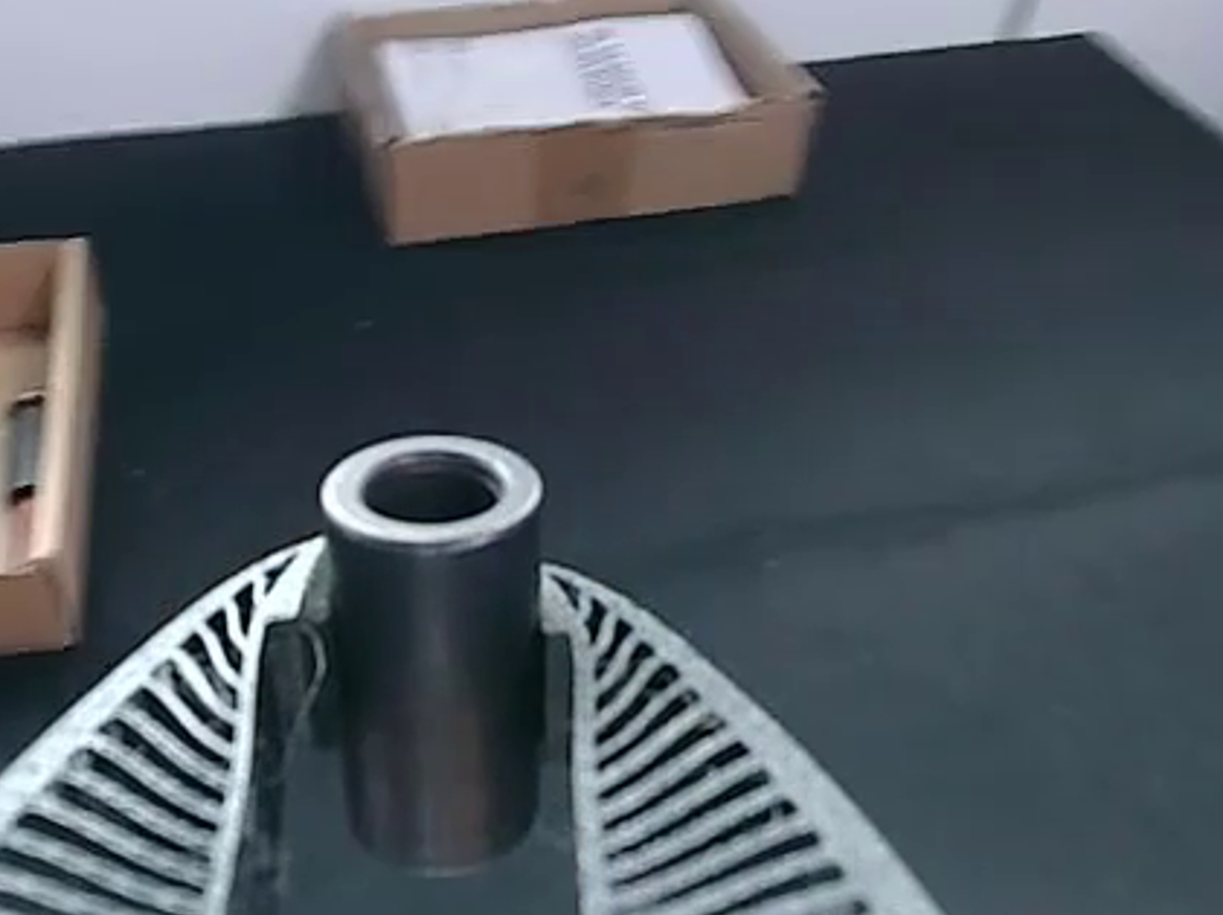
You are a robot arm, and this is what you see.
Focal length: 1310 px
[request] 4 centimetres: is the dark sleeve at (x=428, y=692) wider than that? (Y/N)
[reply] N
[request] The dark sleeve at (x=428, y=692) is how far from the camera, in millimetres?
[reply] 119
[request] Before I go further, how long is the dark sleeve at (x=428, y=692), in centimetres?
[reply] 4.2
